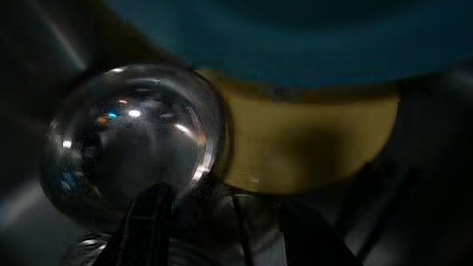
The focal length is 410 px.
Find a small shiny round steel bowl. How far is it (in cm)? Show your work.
Pixel: (142, 125)
Edge pixels: (42, 164), (222, 111)
Apparent size = √((222 − 42)² + (164 − 111)²) = 188 px
Real size ≈ 15.4 cm
Depth = focal length × real size ÷ apparent size = 410 × 15.4 ÷ 188 = 33.6 cm
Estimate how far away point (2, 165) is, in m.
0.374
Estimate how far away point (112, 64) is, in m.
0.400
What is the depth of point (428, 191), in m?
0.337
